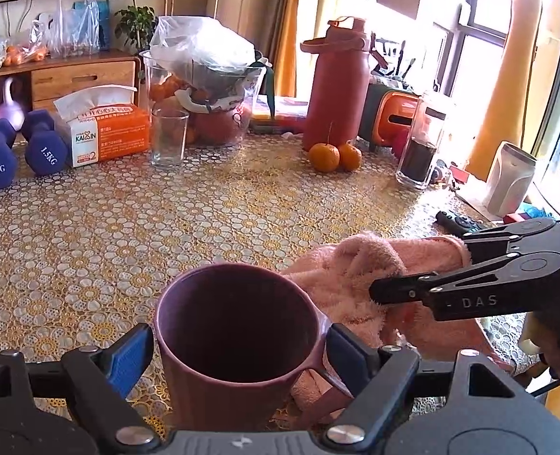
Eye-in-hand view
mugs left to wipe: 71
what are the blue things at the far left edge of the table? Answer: dumbbells
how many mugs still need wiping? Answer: there are 71 mugs left to wipe.
Which is the more faraway one, the bagged fruit bowl seen at column 204, row 82 or pixel column 102, row 422? Answer: bagged fruit bowl seen at column 204, row 82
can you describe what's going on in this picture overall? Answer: two black grippers are working over a table with a patterned covering, one around a mug and the other on a pink cloth. household stuff is spread around the back of the table, like a tissue box, dumbbells, some fruit and a big flask. there are windows with yellow-orange curtains on the right.
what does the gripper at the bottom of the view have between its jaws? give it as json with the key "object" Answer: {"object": "mug"}
depth of the tissue box seen at column 108, row 132
Report lengths in centimeters. Answer: 45.2
